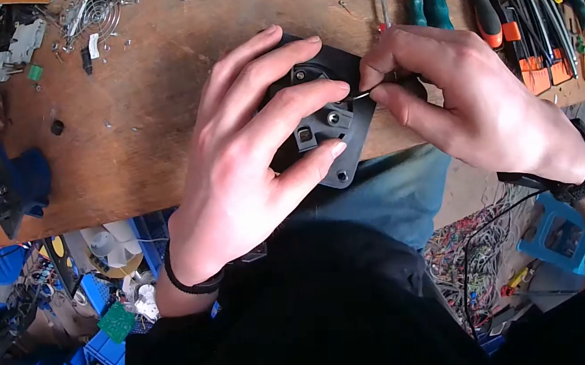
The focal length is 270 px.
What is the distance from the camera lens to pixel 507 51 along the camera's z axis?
0.252 m

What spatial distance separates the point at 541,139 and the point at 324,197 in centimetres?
38.0

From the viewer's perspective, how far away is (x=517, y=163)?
5.13 inches

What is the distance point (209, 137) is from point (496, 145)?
0.577 ft

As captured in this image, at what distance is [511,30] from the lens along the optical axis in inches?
8.95

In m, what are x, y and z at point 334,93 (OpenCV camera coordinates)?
(0.026, -0.056, 0.163)

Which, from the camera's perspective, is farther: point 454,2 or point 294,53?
point 454,2

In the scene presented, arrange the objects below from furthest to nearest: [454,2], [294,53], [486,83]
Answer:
[454,2]
[294,53]
[486,83]

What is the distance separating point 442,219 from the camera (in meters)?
1.091

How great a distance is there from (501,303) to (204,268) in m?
1.729

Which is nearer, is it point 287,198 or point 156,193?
point 287,198

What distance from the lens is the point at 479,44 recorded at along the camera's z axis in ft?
0.385

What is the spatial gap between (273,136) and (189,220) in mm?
88

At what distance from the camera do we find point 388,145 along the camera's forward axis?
0.973ft

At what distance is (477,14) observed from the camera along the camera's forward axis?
0.241 metres

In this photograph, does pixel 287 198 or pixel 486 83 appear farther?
pixel 287 198

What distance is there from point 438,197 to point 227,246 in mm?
470

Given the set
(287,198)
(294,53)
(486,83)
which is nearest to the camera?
(486,83)

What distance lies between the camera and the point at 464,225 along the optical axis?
1.093 m

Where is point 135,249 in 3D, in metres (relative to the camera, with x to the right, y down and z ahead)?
(-0.476, 0.206, 0.708)

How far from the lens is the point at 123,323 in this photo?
838mm

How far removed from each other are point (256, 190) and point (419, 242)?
451 mm

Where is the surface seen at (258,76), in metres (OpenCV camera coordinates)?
(-0.021, -0.064, 0.157)
